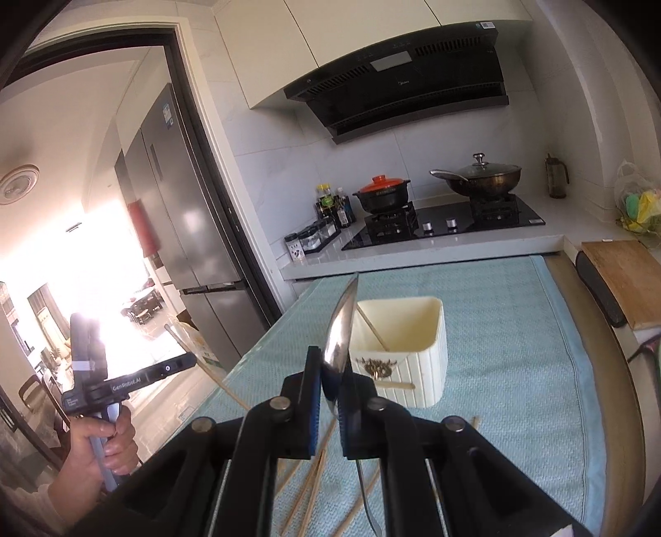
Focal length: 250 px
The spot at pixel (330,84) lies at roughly 79.9 centimetres from the camera.
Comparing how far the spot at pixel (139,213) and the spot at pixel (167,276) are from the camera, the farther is the spot at pixel (167,276).
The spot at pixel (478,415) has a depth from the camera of 27.7 centimetres.
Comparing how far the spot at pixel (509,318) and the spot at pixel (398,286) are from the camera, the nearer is the spot at pixel (509,318).
